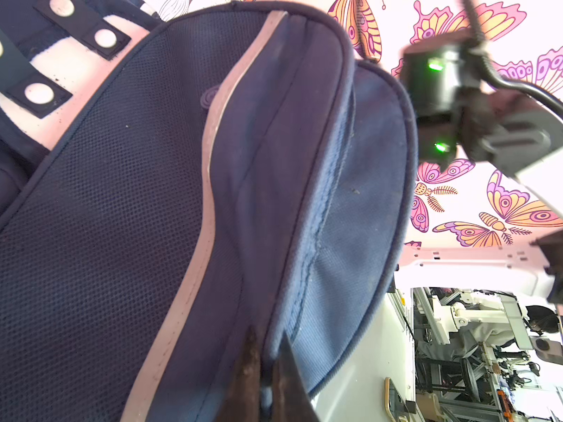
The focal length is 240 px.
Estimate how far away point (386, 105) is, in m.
0.103
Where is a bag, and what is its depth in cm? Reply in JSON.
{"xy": [200, 217], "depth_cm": 13.2}
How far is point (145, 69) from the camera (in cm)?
15.6
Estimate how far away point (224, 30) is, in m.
0.150
